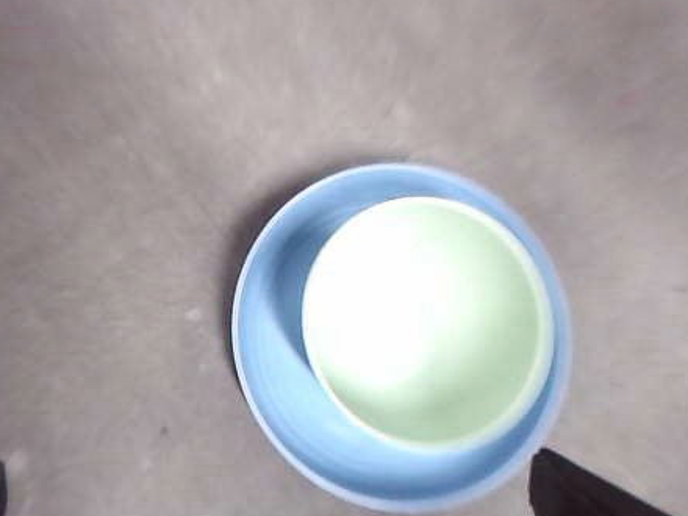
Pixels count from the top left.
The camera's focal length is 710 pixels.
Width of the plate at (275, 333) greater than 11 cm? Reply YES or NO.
YES
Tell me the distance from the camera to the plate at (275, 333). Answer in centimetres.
41.8
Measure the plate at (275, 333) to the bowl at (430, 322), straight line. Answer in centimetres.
9.7
